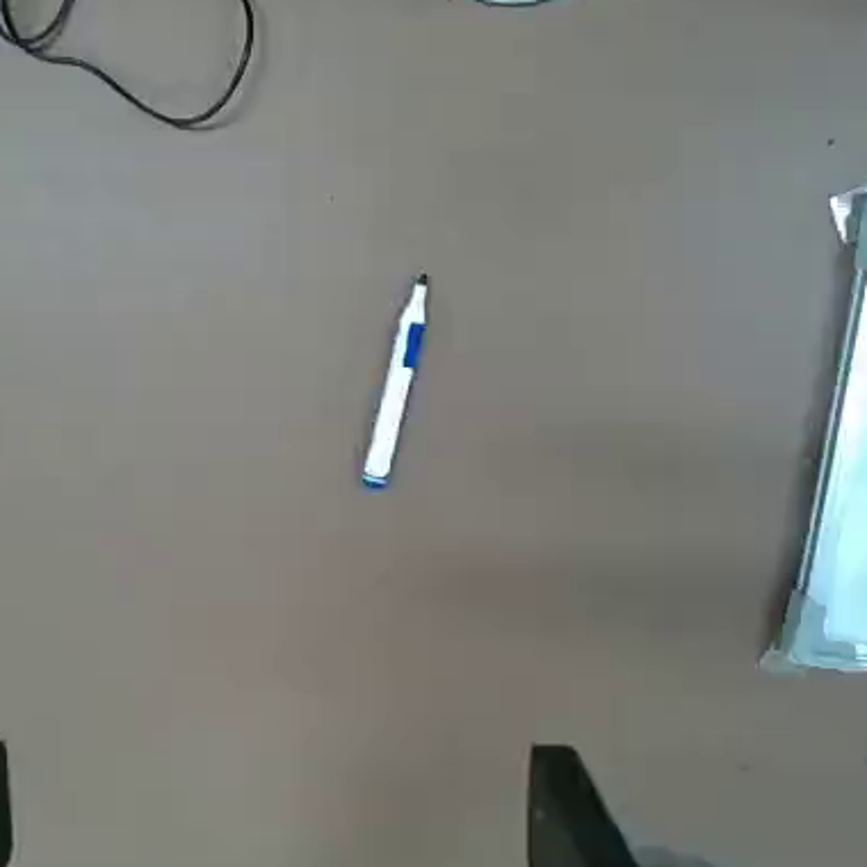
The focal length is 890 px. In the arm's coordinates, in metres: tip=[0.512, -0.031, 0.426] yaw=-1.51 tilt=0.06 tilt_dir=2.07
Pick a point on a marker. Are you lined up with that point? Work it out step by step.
Marker: pixel (416, 315)
Spot straight below the gripper: (357, 449)
Error right in the image ≈ 0.036 m
Error up in the image ≈ 0.085 m
Image right, in the arm's axes = (cos(yaw), sin(yaw)) = (cos(-1.51), sin(-1.51)) = (0.061, -0.998)
Image up, in the arm's axes = (-sin(yaw), cos(yaw)) = (0.998, 0.061)
Move = error right × image right + error up × image up = 0.036 × (0.061, -0.998) + 0.085 × (0.998, 0.061) = (0.087, -0.031) m
Target = tip + move = (0.512, -0.031) + (0.087, -0.031) = (0.599, -0.062) m
Distance to move = √(0.087² + (-0.031)²) = 0.092 m
Lined up (within 0.02 m)? 0.092 ≥ 0.02, so no
